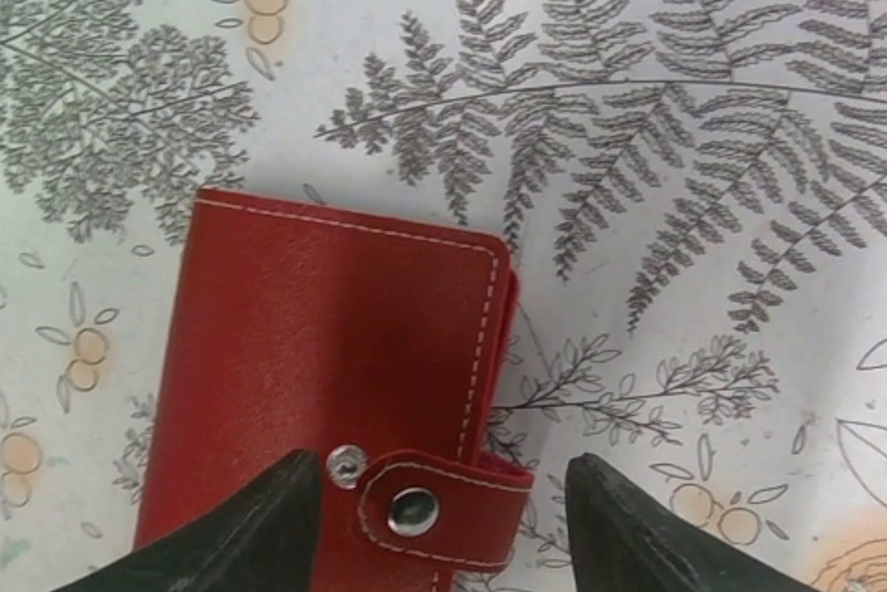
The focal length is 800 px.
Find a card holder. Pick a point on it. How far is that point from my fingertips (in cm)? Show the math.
Where the fingertips would meet: at (441, 471), depth ≈ 14.9 cm
Card holder: at (343, 310), depth ≈ 16.1 cm
Forward = object depth - fingertip depth = 16.1 - 14.9 = 1.2 cm
Right of the fingertips ≈ -2.0 cm
Down from the fingertips ≈ -3.1 cm
Distance = √(forward² + right² + down²) = √(1.2² + (-2.0)² + (-3.1)²) = 3.9 cm
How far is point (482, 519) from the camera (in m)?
0.158
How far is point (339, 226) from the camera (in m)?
0.160
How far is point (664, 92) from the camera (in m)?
0.164
